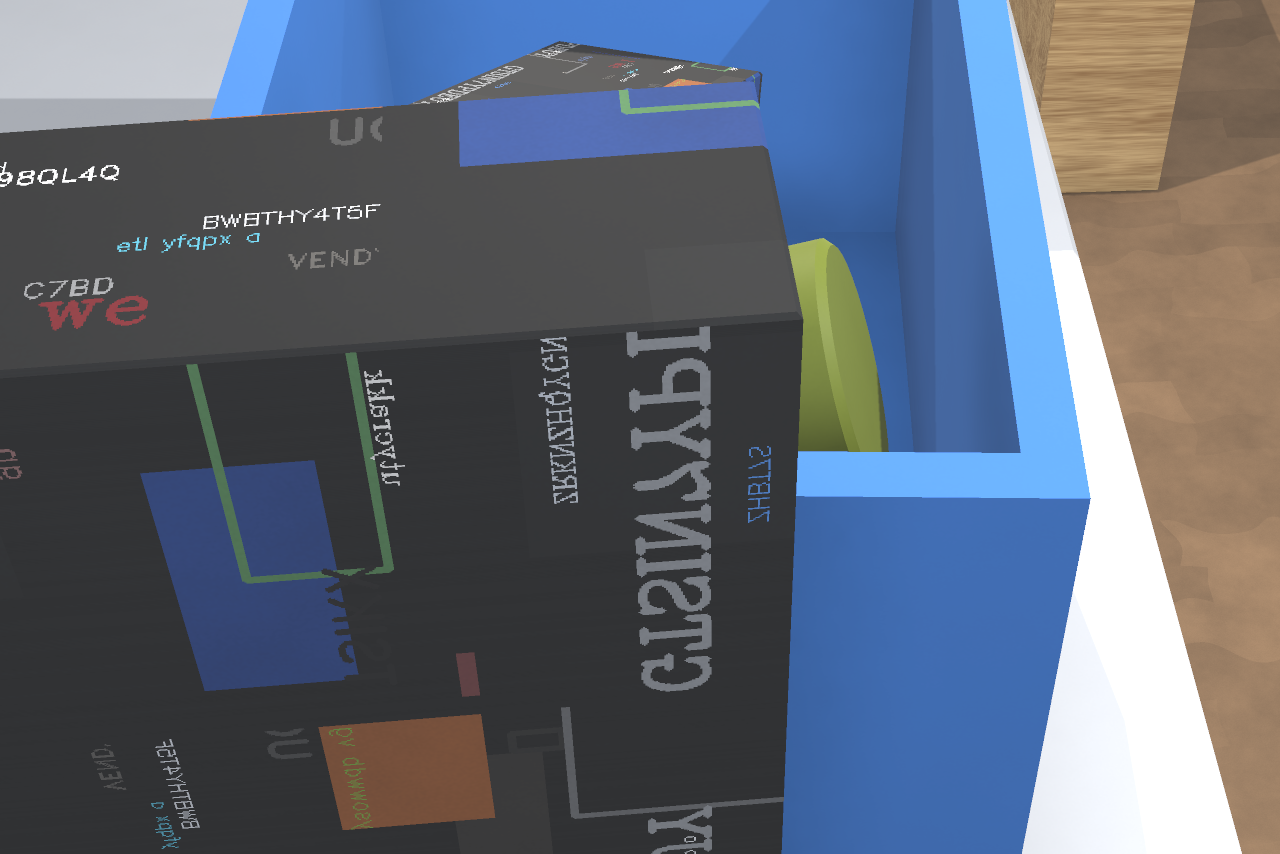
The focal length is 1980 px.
Input: Okay, the spot at pixel <163, 223> versus the spot at pixel <853, 59>: which one's closer to the camera? Reply in plain English.
Output: Of the two, the spot at pixel <163, 223> and the spot at pixel <853, 59>, the one nearest the camera is the spot at pixel <163, 223>.
Input: Checking: how far is the spot at pixel <1113, 156> from my camera right now? Reply in plain English.
Output: The picture puts the spot at pixel <1113, 156> at a depth of 76.1 inches.
Input: So how far is the spot at pixel <389, 39> from the spot at pixel <163, 223>? Reply in plain English.
Output: The distance of the spot at pixel <389, 39> from the spot at pixel <163, 223> is about 15.3 inches.
